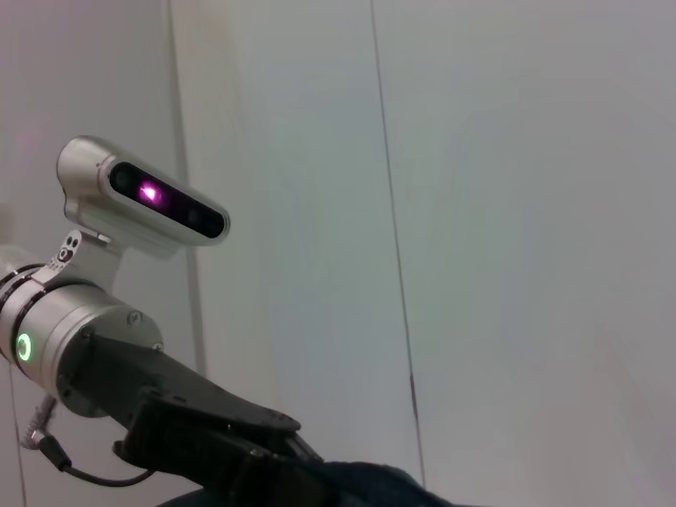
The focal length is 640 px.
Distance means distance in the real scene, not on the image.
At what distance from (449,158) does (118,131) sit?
0.800 m

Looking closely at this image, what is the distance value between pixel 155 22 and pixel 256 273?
57.0 centimetres

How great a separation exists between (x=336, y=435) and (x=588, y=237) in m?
0.440

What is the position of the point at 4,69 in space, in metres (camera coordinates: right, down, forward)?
(-0.577, -0.319, 1.094)

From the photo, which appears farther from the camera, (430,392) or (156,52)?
(156,52)

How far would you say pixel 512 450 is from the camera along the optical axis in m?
0.547

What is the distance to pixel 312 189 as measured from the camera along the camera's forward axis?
2.616 feet

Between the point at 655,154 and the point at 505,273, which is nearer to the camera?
the point at 655,154

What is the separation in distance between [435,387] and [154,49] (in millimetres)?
899

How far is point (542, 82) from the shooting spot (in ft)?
1.612

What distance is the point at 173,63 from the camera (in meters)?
1.203

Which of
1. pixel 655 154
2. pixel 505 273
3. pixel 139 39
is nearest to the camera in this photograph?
pixel 655 154

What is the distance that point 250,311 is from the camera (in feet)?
3.256

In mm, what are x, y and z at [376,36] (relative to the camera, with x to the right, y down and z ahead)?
(33, -226, 660)

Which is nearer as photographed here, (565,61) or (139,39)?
(565,61)

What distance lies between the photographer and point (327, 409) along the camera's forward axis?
0.803m

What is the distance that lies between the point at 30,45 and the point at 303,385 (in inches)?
30.22

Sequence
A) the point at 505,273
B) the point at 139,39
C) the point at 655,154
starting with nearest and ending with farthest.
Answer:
1. the point at 655,154
2. the point at 505,273
3. the point at 139,39

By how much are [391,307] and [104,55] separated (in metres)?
0.808

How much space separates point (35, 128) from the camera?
3.669 feet

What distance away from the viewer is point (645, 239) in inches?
17.06

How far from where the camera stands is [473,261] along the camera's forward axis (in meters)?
0.570

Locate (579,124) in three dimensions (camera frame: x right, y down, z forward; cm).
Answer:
(17.0, -9.6, 46.8)
